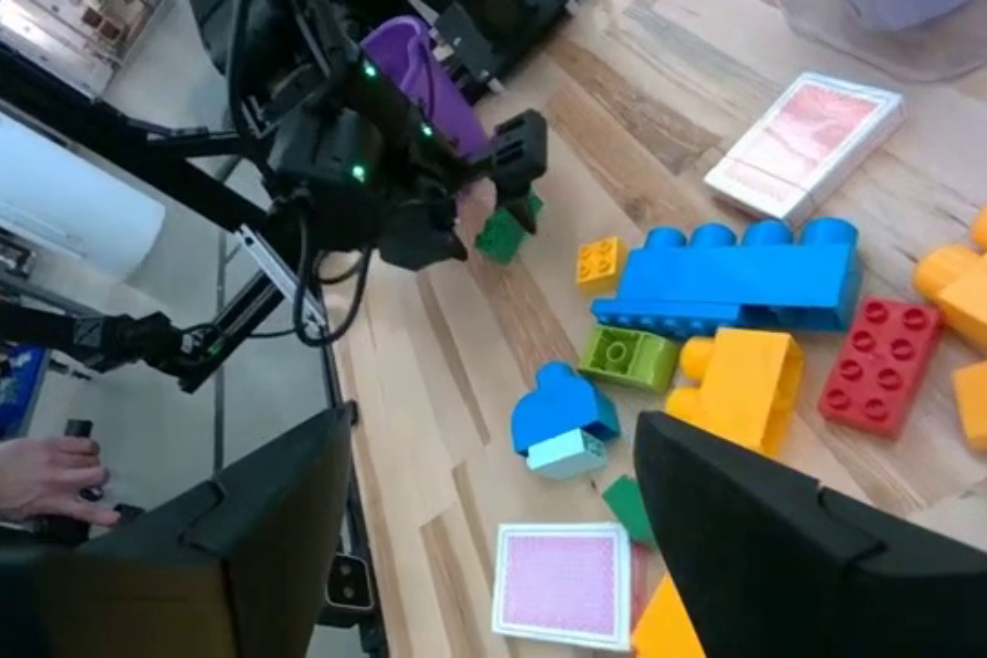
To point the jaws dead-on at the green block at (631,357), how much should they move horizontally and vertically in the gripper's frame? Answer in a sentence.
The gripper should go 11.1 cm to the right and 9.3 cm down.
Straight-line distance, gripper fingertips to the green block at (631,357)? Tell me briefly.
Estimated at 29.3 cm.
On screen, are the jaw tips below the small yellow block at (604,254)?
Yes.
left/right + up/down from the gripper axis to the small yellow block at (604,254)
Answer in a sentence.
Move the gripper 10.6 cm to the right and 4.2 cm down.
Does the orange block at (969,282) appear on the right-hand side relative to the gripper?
yes
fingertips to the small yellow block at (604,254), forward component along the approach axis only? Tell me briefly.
32.4 cm along the approach axis.
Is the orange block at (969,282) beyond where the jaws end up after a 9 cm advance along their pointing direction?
yes
